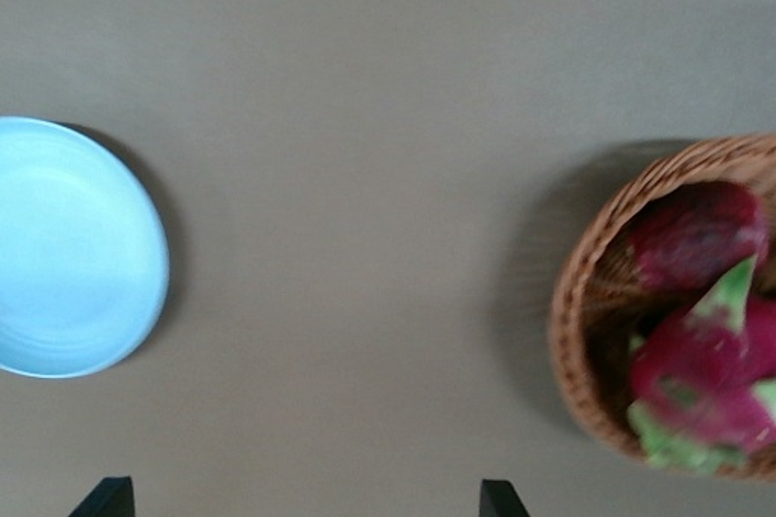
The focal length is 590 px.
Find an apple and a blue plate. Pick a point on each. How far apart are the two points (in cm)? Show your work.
Apple: at (693, 233), depth ≈ 37.0 cm
Blue plate: at (32, 245), depth ≈ 45.1 cm
Difference across the image ≈ 46.3 cm
Depth difference = 45.1 - 37.0 = 8.1 cm
Straight-line distance = sqrt(difference across the image^2 + depth difference^2) = sqrt(46.3^2 + 8.1^2) = 47.0 cm
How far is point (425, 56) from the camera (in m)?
0.412
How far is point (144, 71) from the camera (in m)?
0.418
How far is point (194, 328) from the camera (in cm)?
47.2
